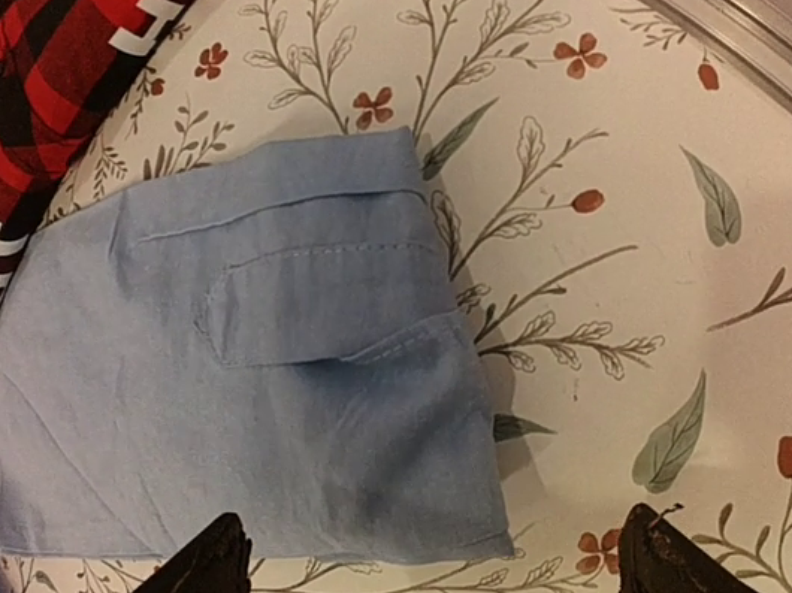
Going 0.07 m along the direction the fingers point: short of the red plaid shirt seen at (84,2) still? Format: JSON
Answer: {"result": true}
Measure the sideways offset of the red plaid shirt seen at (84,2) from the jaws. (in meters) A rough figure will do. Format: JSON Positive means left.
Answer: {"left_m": 0.14}
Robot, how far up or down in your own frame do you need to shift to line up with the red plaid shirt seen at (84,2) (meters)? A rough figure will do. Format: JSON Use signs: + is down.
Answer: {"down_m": -0.12}
